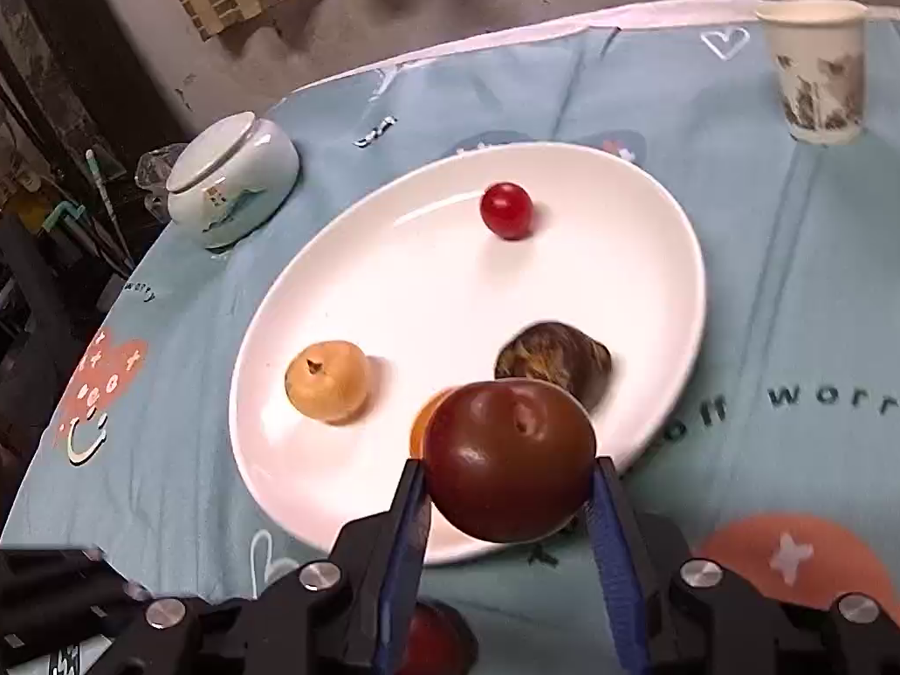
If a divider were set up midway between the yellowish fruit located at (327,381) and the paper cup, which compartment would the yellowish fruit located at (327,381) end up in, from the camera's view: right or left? left
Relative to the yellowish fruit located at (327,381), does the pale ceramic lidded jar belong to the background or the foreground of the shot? the background
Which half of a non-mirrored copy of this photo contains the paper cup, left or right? right
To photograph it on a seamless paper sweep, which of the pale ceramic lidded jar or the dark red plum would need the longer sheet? the pale ceramic lidded jar
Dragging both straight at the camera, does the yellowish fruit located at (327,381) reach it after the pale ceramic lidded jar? no
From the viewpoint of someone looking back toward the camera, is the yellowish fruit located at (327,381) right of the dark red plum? yes
